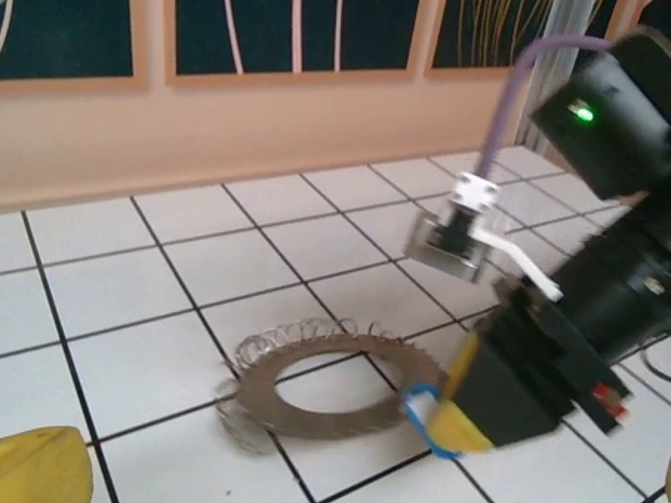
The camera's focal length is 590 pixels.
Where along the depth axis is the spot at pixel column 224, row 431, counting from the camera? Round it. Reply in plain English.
Close to 39 cm.
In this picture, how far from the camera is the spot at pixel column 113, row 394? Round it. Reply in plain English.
It's 40 cm away.
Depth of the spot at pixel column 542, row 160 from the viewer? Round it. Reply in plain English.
Around 87 cm.
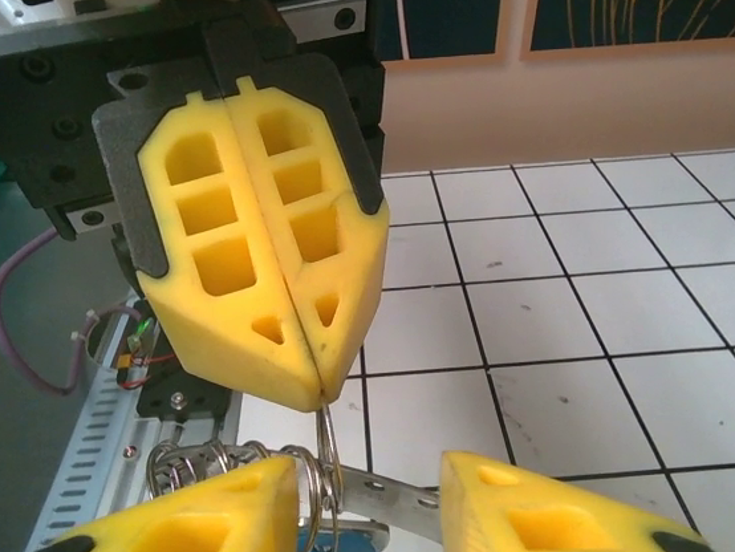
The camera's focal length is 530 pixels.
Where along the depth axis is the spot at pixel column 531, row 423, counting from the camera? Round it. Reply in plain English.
Close to 39 cm.
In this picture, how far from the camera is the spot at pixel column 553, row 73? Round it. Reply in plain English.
It's 66 cm away.
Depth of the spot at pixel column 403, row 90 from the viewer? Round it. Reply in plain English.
Around 66 cm.
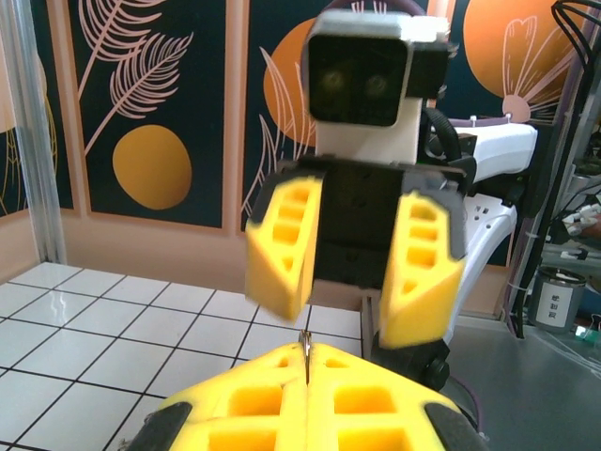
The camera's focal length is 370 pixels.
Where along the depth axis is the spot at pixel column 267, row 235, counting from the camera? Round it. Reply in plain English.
Close to 14 cm.
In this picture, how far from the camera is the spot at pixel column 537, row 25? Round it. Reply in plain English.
It's 62 cm away.
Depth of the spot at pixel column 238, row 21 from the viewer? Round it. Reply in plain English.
Around 66 cm.
